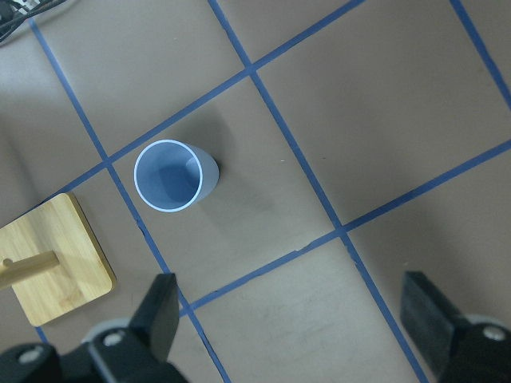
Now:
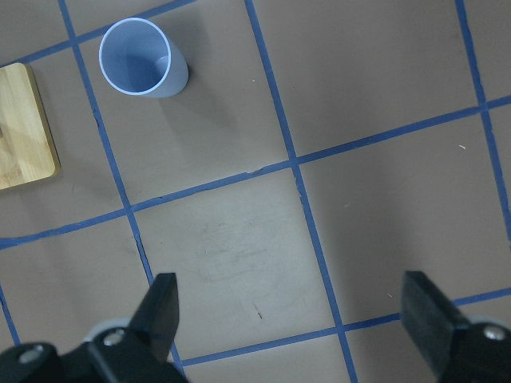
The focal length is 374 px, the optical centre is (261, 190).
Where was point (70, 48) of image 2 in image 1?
[105, 169]
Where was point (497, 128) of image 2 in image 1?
out of view
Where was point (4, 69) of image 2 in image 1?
[50, 202]
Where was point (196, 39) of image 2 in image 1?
[218, 134]
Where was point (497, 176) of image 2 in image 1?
out of view
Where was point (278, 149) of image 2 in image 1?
[322, 221]
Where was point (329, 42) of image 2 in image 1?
[348, 108]
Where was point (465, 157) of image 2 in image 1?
out of view
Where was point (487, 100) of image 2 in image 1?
out of view
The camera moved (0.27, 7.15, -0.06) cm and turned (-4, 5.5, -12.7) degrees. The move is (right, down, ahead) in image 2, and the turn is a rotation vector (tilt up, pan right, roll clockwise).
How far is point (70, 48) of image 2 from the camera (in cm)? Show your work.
Match in image 1: (105, 169)
Lens distortion: small
With the camera's turn undone = (105, 169) rotated by (4, -5.5, 12.7) degrees = (71, 101)
Disparity in y = 101 - 48 = 53 px
Pixels from centre = 101 - 190 = -89 px
Depth = (focal length × move down - pixels from centre × move ahead) / disparity = (374 × 7.15 - (-89) × (-0.06)) / 53 = (2674.1 - 5.34) / 53 = 2668.76 / 53 = 50.4 cm
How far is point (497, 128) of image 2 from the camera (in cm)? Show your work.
Match in image 1: out of view, so can't triangulate
Depth by eye ≈ 45.6 cm
